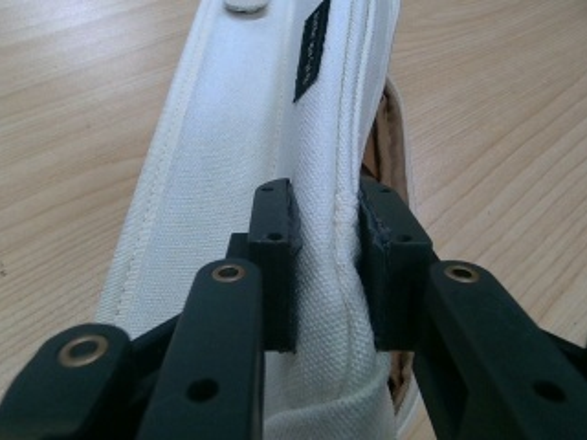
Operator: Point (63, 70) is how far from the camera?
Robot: Approximately 214mm.
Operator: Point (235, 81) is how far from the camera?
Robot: Approximately 212mm.
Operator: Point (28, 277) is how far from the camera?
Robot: Approximately 158mm.
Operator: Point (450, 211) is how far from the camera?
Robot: Approximately 199mm.
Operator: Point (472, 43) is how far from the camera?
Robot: Approximately 274mm.
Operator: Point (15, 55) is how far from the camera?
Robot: Approximately 216mm.
